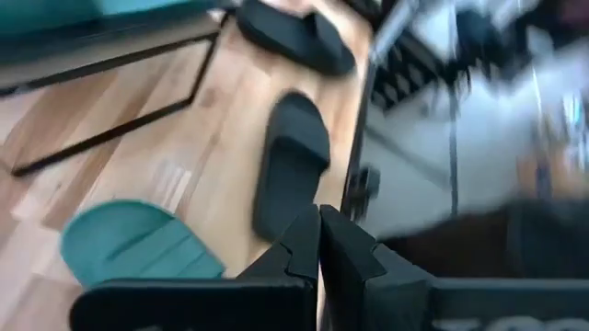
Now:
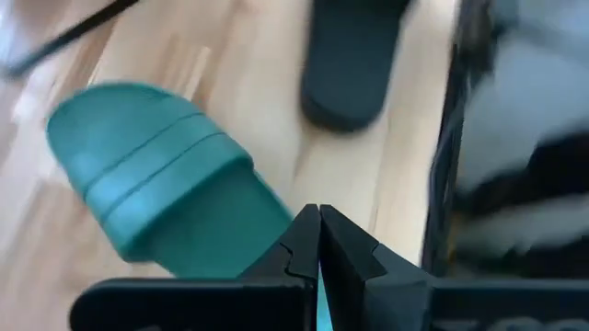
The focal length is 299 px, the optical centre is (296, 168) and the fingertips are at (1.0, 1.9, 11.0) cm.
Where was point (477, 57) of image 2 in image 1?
[359, 200]
